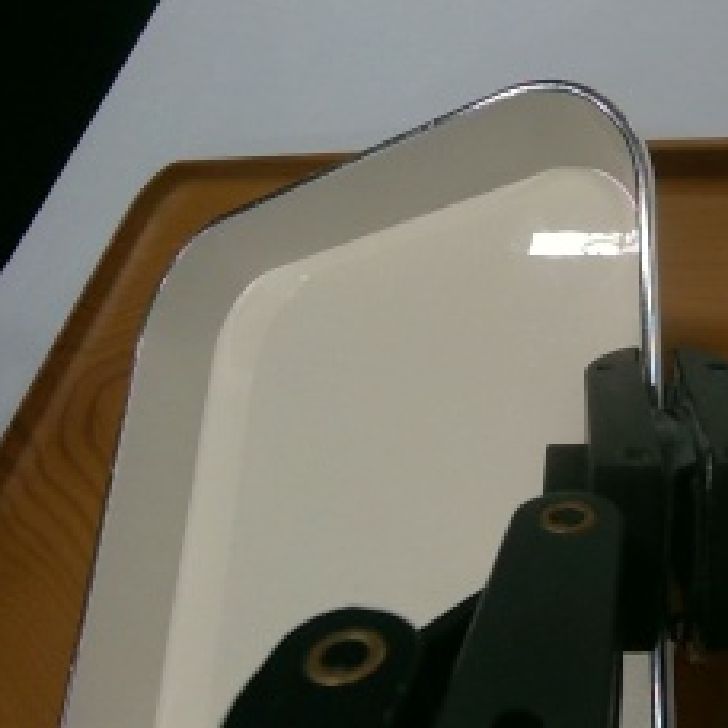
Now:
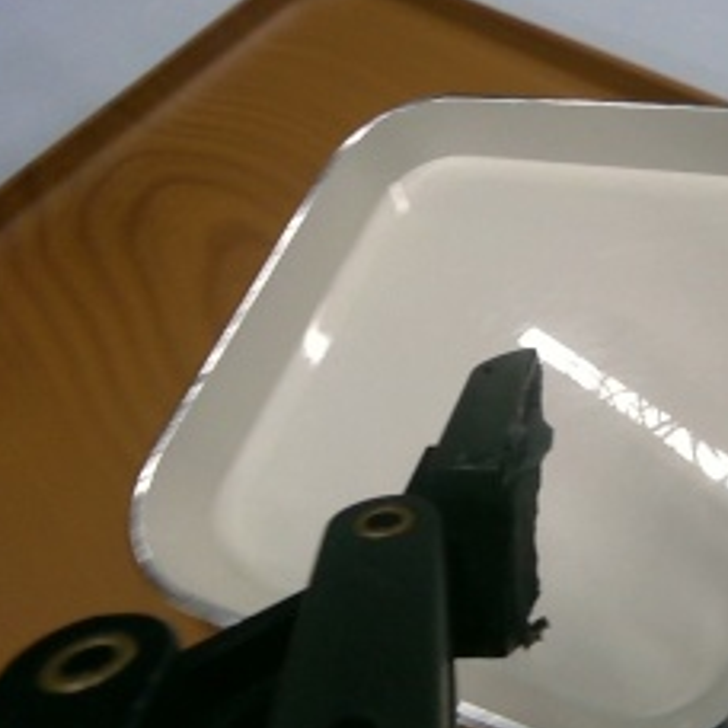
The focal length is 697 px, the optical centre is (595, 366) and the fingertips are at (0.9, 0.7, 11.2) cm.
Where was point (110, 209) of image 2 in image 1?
[75, 423]
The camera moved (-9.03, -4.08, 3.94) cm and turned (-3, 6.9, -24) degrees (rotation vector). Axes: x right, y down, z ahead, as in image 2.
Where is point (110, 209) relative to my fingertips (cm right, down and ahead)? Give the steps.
In image 1: (75, 423)
Lens distortion: small
Without the rotation = (75, 423) rotated by (3, -6.9, 24) degrees = (-38, 132)
Disparity in x = -38 - 110 = -148 px
Pixels from centre = -38 - 595 = -633 px
Depth = (focal length * move right - pixels from centre * move ahead) / disparity = (697 * (-9.03) - (-633) * 3.94) / (-148) = (-6293.91 - (-2494.02)) / (-148) = -3799.89 / (-148) = 25.7 cm
Right of the camera ≈ -18.1 cm
Down from the camera ≈ -5.9 cm
From the fingertips = (right, down, depth) - fingertips = (-18.1, -5.9, 25.7) - (0.9, 0.7, 11.2) = (-19.0, -6.6, 14.5) cm
Is that point where the fingertips would close? no
